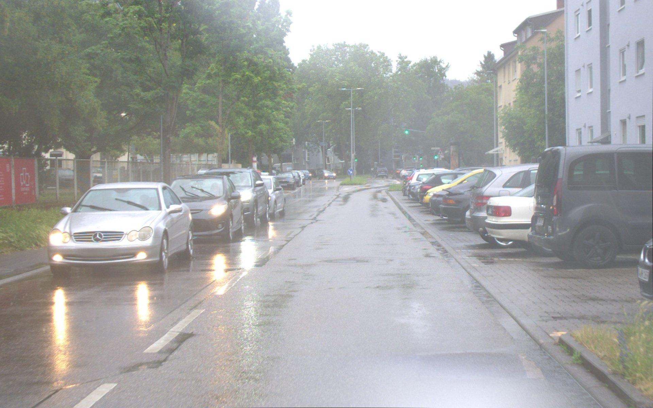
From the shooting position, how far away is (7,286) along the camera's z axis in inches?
687

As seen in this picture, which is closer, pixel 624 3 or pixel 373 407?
pixel 373 407

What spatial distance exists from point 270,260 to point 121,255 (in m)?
2.36

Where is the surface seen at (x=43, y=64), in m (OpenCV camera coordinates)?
(-8.89, -4.24, 36.81)

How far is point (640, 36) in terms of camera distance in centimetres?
4354

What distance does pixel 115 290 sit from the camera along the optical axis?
17.0 m

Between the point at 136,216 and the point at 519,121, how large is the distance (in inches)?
2228

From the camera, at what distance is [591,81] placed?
53.5 m

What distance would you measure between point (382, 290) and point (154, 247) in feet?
14.5

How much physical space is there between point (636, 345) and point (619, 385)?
0.95ft

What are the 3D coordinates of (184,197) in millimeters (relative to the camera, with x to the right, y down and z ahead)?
(-2374, -46, 19746)

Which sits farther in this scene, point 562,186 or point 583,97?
point 583,97

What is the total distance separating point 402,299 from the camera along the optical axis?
13.2m

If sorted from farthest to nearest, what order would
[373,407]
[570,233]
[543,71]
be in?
[543,71]
[570,233]
[373,407]

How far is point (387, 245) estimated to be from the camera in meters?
21.6

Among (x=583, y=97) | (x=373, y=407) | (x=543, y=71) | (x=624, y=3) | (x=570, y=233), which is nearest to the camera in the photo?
(x=373, y=407)

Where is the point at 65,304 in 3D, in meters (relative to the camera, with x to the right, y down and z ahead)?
(-3.80, 1.53, 17.09)

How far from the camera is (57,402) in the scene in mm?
7497

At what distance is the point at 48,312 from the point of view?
57.4 feet

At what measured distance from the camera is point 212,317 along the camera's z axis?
11624 mm

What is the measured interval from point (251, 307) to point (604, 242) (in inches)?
254

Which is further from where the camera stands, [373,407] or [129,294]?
[129,294]

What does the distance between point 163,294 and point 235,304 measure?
15.5 ft
